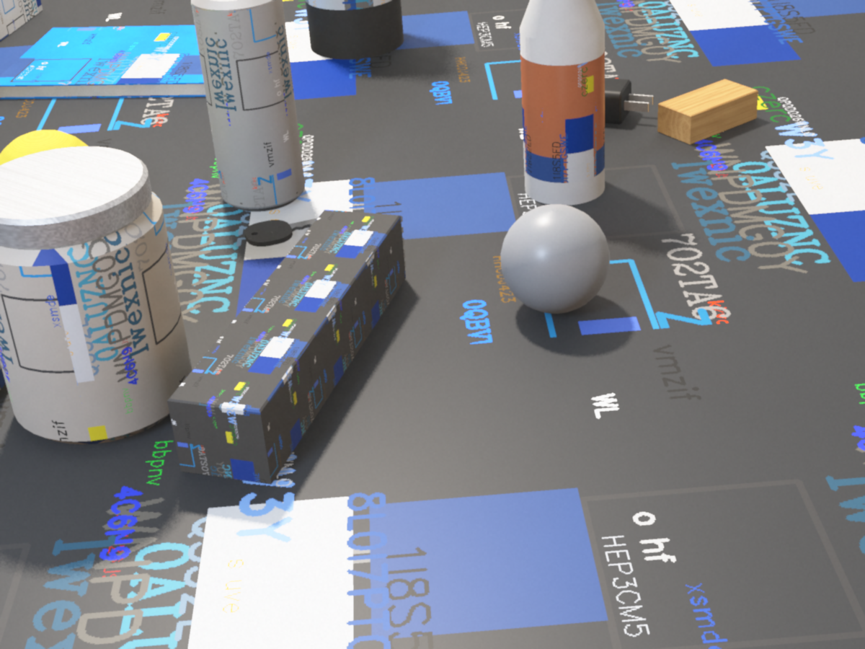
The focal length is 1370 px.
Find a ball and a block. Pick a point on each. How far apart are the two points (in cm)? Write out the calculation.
Ball: pixel (555, 259), depth ≈ 68.6 cm
Block: pixel (707, 111), depth ≈ 89.4 cm
Difference in the image plane ≈ 15.9 cm
Depth difference = 89.4 - 68.6 = 20.8 cm
Total distance = sqrt(difference in the image plane^2 + depth difference^2) = sqrt(15.9^2 + 20.8^2) = 26.2 cm
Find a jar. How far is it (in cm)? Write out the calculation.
Pixel: (87, 296)
Edges: (56, 148), (110, 441)
Size in the image = sqrt((110 - 56)^2 + (441 - 148)^2) = 298 px
True size ≈ 14.0 cm
Depth = focal length * true size / size in the image = 1370 * 14.0 / 298 = 64.4 cm
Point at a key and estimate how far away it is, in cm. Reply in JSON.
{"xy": [273, 231], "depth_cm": 82.0}
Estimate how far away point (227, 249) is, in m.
0.810
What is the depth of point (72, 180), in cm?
61.8
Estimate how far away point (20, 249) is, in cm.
59.4
